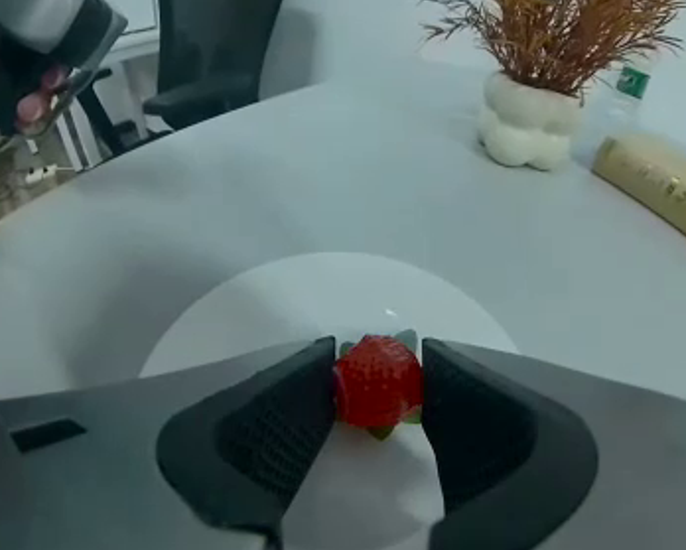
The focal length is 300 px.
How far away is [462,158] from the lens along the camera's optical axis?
0.256 meters

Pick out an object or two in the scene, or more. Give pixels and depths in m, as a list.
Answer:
- red strawberry [375, 385]: 0.109 m
- round white plate [241, 312]: 0.135 m
- white vase [535, 121]: 0.205 m

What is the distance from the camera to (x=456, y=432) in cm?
8.9

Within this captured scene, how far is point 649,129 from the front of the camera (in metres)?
0.415

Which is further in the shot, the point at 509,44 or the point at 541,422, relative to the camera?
the point at 509,44

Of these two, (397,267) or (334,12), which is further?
(334,12)

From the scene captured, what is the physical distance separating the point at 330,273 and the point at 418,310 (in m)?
0.047

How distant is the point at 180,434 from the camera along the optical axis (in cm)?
5.8

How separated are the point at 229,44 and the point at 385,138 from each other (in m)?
0.736

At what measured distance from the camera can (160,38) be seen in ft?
2.346

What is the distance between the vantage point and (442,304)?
13.8 cm

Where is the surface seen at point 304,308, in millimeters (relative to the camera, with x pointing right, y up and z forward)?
(-17, -15, 139)

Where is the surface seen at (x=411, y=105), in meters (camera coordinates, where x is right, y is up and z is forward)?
(0.090, 0.228, 0.351)

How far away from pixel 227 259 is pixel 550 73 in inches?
11.06

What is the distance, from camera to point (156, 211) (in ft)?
0.620

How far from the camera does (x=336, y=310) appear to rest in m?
0.138

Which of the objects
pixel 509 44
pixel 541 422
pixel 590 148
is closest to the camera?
pixel 541 422

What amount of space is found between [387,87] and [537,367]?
459 millimetres
